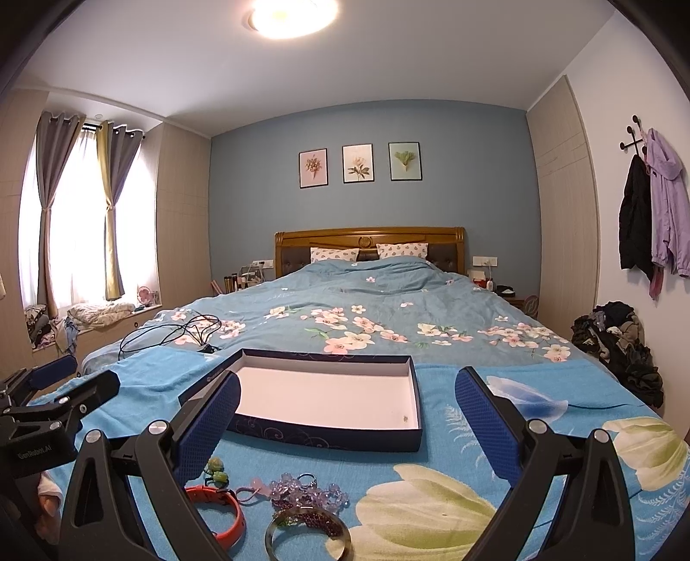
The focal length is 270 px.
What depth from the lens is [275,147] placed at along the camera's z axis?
2443mm

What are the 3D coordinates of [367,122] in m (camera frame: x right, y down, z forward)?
(0.208, -1.754, 2.210)

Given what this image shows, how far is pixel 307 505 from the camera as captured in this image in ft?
0.55

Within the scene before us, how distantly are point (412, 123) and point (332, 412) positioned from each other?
2.67m

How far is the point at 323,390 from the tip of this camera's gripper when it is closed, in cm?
26.5

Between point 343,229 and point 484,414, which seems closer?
point 484,414

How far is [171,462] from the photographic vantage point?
0.174ft

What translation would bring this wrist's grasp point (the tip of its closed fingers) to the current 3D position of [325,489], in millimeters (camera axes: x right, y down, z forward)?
(-20, 136, 65)

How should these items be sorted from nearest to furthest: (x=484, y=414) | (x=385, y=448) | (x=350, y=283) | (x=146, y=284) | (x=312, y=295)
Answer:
(x=484, y=414)
(x=385, y=448)
(x=312, y=295)
(x=350, y=283)
(x=146, y=284)

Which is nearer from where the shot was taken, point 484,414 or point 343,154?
point 484,414

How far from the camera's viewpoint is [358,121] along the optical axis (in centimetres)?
222.7

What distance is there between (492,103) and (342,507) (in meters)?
3.14

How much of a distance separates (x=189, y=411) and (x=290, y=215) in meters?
2.69

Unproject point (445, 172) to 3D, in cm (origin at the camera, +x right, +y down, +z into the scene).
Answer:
(93.0, -118.4, 216.8)

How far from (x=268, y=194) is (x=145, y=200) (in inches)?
52.65

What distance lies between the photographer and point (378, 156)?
226.6 cm

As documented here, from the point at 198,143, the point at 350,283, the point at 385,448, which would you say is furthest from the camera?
the point at 198,143

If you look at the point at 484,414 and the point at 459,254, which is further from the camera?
the point at 459,254

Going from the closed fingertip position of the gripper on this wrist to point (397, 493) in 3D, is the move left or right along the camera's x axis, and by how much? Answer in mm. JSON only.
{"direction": "right", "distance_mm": 44}

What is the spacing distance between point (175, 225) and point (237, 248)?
0.77 m

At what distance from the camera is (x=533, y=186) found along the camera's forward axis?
197.6cm

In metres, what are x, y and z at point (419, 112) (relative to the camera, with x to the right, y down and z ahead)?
(0.729, -1.842, 2.080)

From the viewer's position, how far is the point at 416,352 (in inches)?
25.91

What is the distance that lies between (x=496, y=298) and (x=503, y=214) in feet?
4.54

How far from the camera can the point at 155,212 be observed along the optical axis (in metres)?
1.97

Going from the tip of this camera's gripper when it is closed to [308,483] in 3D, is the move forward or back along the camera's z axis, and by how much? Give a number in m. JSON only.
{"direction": "forward", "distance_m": 0.072}

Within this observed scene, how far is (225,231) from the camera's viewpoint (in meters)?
2.75
